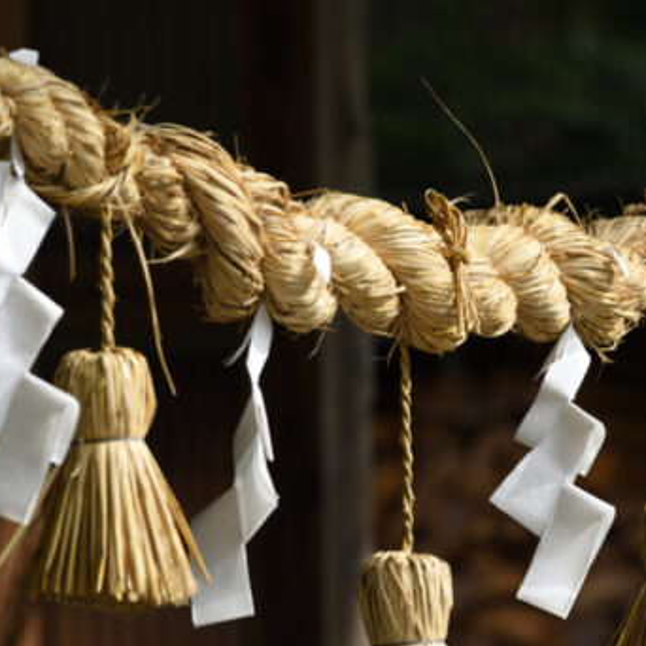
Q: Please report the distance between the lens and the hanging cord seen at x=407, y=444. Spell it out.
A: One hundred forty-two centimetres
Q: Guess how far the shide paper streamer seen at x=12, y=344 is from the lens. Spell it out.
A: One hundred thirty centimetres
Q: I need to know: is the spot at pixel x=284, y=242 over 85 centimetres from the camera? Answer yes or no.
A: Yes
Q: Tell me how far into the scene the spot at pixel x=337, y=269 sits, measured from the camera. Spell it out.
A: One hundred thirty-seven centimetres
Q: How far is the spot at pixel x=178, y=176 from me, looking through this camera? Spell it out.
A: One hundred thirty-one centimetres
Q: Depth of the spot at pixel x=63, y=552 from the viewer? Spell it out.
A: One hundred twenty-eight centimetres
